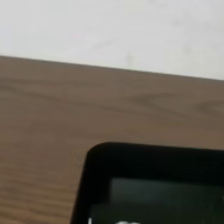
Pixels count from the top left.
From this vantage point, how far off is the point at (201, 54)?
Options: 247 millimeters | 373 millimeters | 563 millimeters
563 millimeters

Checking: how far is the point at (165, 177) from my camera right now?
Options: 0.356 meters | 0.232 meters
0.356 meters

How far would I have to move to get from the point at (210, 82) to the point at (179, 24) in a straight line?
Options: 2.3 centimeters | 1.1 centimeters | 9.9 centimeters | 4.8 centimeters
9.9 centimeters

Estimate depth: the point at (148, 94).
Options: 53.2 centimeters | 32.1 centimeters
53.2 centimeters

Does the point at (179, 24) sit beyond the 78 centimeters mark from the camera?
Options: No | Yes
No

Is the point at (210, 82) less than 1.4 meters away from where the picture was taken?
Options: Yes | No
Yes

